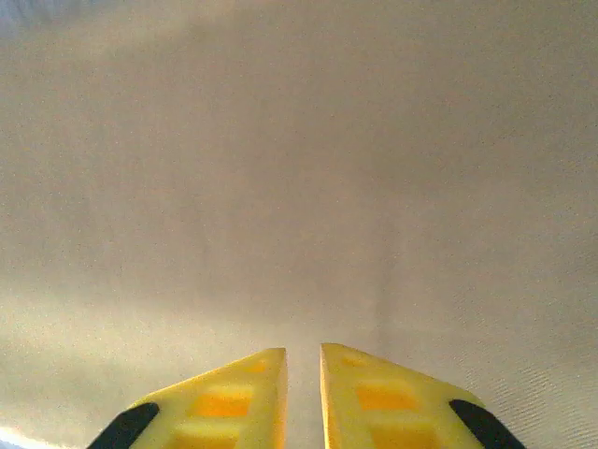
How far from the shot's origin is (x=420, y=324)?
156mm

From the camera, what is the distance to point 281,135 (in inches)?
5.90

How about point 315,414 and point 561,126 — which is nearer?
point 561,126

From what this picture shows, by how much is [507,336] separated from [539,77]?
98mm

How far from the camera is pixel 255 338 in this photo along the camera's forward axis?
0.19m

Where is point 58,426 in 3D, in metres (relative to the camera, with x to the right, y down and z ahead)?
(-0.182, 0.151, 0.271)

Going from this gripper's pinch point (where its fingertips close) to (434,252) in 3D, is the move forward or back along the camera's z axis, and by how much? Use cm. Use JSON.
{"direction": "forward", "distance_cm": 5.2}

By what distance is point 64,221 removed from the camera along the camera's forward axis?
0.20m

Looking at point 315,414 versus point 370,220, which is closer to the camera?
point 370,220

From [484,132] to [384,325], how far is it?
0.09 metres

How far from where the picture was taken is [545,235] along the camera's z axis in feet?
0.43

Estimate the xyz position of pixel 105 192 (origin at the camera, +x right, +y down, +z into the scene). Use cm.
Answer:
(-10.1, -1.7, 18.7)

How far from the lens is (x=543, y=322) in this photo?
14.1cm

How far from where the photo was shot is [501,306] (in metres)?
0.14

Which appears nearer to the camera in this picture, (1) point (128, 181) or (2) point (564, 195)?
(2) point (564, 195)

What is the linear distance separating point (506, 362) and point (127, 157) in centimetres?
19.4

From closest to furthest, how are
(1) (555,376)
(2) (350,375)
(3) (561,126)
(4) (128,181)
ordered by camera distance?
(2) (350,375), (3) (561,126), (1) (555,376), (4) (128,181)

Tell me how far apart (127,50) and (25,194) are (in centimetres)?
11.0

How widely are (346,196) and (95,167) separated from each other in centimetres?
12.9

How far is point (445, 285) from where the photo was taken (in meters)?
0.15

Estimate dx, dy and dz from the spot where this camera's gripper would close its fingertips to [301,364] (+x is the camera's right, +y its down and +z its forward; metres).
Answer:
(-0.001, 0.034, 0.089)

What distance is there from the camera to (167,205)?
0.584 ft

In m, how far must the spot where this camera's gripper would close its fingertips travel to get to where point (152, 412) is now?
0.04

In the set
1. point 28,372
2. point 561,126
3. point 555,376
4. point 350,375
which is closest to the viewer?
point 350,375

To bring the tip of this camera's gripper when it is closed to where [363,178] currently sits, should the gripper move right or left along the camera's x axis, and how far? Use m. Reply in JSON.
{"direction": "right", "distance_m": 0.024}

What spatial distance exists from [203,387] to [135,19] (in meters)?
0.15

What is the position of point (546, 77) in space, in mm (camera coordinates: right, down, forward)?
(80, -48, 117)
